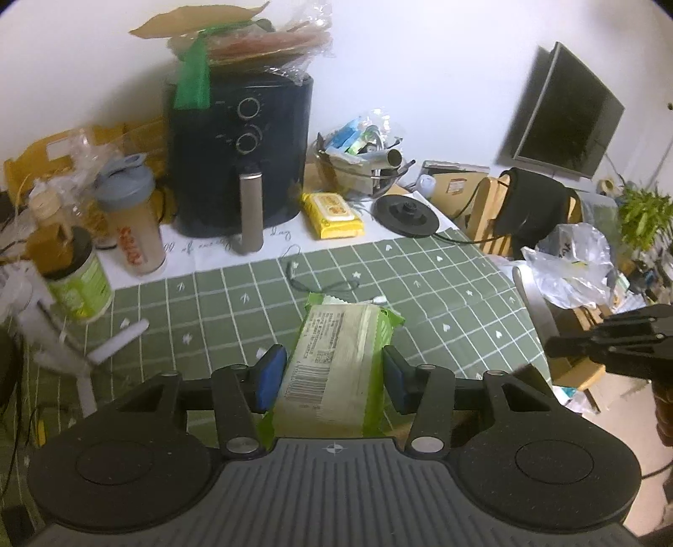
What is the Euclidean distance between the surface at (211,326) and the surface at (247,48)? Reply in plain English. About 37.2 cm.
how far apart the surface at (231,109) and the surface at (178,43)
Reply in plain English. About 13.8 cm, straight-line.
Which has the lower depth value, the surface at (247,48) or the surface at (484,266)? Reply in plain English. The surface at (247,48) sits closer.
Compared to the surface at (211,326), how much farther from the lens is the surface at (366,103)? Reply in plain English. Just about 39.2 cm.
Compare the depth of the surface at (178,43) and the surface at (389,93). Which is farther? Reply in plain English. The surface at (389,93), it's more distant.
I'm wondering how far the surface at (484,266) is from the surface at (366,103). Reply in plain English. That's roughly 57.4 cm.
